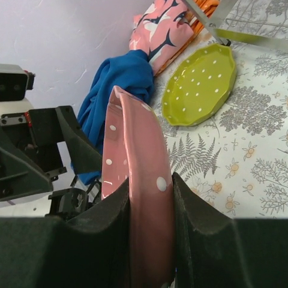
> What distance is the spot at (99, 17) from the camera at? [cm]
around 75.1 cm
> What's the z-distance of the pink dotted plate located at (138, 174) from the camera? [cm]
around 10.6 cm
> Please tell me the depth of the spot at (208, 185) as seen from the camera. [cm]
around 39.9 cm
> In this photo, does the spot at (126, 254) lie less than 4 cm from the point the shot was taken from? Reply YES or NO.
NO
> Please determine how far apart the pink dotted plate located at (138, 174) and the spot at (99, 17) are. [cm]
around 77.9 cm
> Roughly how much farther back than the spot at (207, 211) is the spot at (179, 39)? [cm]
around 49.9 cm
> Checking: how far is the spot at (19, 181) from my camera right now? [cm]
around 25.8 cm
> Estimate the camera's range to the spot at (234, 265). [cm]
around 3.9 cm
